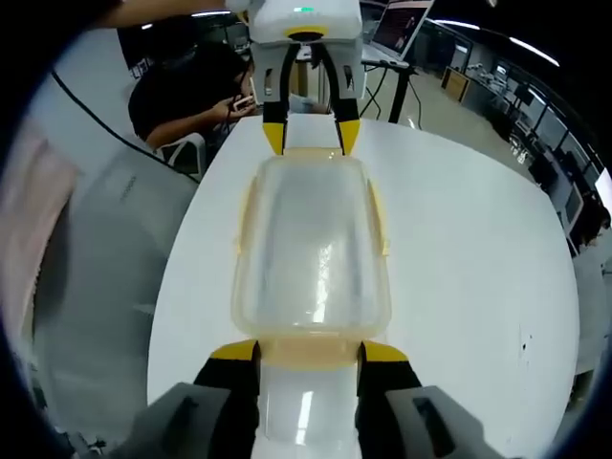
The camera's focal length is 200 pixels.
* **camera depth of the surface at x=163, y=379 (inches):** 6.4
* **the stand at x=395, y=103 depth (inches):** 20.5
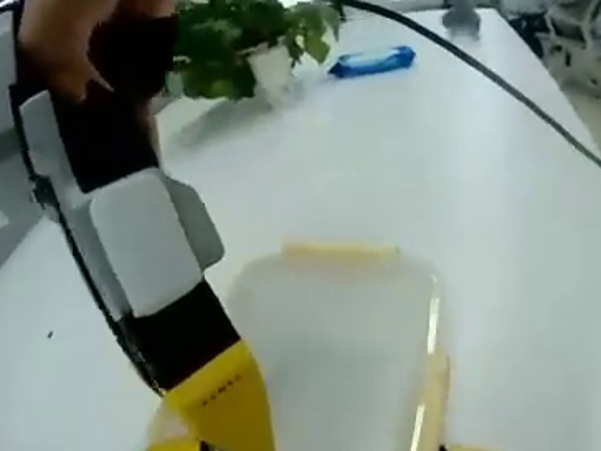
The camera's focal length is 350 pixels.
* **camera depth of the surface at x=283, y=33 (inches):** 23.9
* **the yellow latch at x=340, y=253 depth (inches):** 11.1
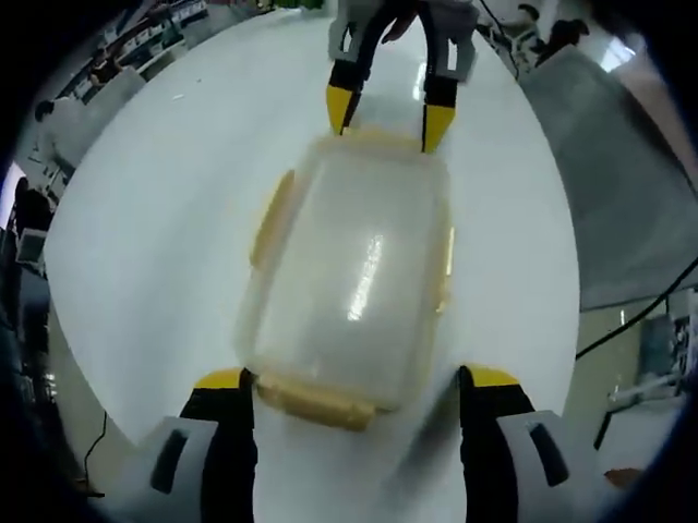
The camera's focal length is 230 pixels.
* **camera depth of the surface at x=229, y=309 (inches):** 5.1
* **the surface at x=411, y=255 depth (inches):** 5.6
